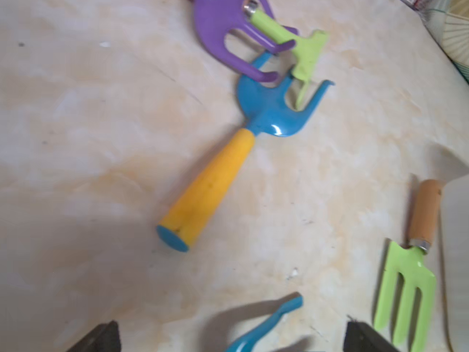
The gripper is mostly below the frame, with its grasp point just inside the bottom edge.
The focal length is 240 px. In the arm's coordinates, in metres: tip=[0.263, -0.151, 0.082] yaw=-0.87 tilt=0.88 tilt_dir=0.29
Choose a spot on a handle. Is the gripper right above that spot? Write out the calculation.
Handle: at (182, 225)
Where the gripper would land: (181, 314)
Error right in the picture ≈ -0.009 m
Error up in the picture ≈ 0.050 m
Picture right, in the arm's axes = (cos(yaw), sin(yaw)) = (cos(-0.87), sin(-0.87)) = (0.645, -0.764)
Picture up, in the arm's axes = (-sin(yaw), cos(yaw)) = (0.764, 0.645)
Move = error right · picture right + error up · picture up = -0.009 · (0.645, -0.764) + 0.050 · (0.764, 0.645) = (0.032, 0.039) m
Target = tip + move = (0.263, -0.151) + (0.032, 0.039) = (0.295, -0.112) m
Length of the move = √(0.032² + 0.039²) = 0.050 m
Lined up (within 0.02 m)? 0.050 ≥ 0.02, so no
